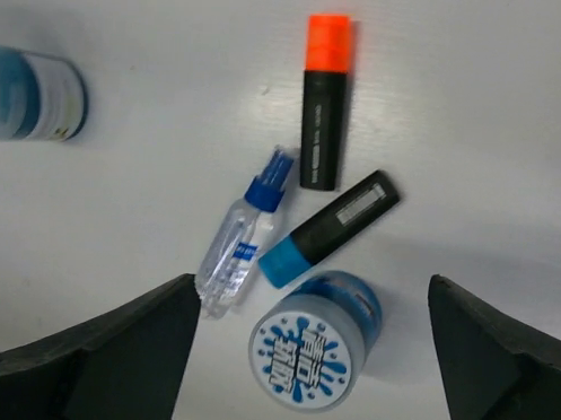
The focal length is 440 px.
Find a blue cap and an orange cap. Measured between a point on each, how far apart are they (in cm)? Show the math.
Blue cap: pixel (282, 263), depth ≈ 29.3 cm
Orange cap: pixel (331, 29), depth ≈ 25.6 cm
Offset in the image plane ≈ 14.2 cm
Depth offset = 29.3 - 25.6 = 3.7 cm
Total distance = √(offset in the image plane² + depth offset²) = √(14.2² + 3.7²) = 14.7 cm
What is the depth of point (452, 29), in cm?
25.0
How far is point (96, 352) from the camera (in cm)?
8.6
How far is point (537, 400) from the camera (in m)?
0.072
